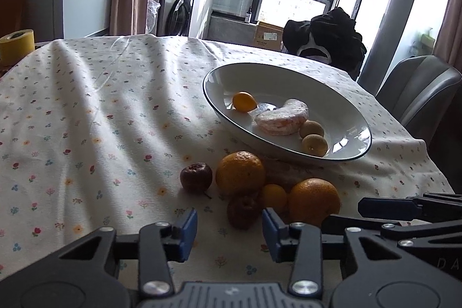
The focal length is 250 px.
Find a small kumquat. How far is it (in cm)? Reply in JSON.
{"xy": [274, 197], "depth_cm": 19.3}
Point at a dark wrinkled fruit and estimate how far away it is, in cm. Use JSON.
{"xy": [243, 211], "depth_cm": 18.3}
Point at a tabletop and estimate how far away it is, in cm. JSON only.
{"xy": [63, 130], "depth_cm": 22.2}
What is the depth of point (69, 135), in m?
0.219
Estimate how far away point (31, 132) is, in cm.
20.8
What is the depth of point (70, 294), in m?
0.049
